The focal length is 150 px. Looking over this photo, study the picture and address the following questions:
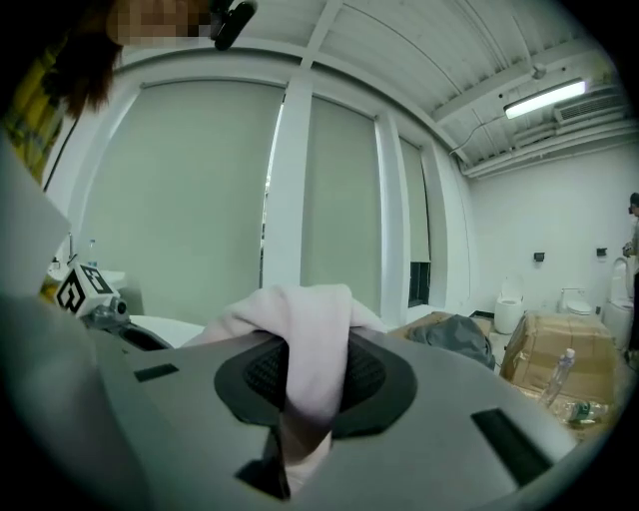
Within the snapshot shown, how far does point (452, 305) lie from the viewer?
4.711ft

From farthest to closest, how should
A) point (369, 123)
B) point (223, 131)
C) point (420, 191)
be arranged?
point (420, 191) > point (369, 123) > point (223, 131)

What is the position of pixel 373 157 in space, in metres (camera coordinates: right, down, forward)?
(0.508, -0.923, 1.292)

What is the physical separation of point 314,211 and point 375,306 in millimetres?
934

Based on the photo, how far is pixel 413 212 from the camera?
59.49 inches

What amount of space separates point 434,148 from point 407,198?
128.7cm

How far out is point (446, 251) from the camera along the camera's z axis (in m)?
1.416

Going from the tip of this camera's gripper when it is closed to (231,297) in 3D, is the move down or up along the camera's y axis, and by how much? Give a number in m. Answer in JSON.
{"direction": "down", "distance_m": 0.231}

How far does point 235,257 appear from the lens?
2.801 ft

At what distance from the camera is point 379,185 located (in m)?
1.294

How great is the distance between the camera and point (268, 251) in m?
0.758

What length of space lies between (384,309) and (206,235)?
1.436 m

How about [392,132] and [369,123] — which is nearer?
[392,132]

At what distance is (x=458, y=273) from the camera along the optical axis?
1.513 m

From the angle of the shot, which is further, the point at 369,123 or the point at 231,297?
the point at 369,123

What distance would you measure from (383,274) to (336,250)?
496 millimetres

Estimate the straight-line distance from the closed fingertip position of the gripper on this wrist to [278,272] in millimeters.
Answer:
705

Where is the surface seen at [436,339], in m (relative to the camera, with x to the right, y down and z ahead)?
(0.534, 0.409, 0.543)

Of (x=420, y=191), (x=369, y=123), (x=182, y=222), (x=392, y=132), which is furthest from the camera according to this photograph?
(x=420, y=191)

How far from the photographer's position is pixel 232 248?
851 millimetres

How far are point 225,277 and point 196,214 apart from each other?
443 mm

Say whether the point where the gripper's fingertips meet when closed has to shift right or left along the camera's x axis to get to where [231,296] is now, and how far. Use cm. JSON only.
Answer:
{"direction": "left", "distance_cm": 55.0}

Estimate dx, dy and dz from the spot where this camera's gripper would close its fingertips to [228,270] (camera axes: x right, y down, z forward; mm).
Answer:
(-564, 64, 728)

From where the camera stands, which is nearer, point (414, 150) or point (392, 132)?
point (392, 132)

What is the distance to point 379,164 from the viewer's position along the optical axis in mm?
1307

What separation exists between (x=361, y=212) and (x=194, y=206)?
1210 mm

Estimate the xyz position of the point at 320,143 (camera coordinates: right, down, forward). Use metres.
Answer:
(-0.006, -0.887, 1.081)
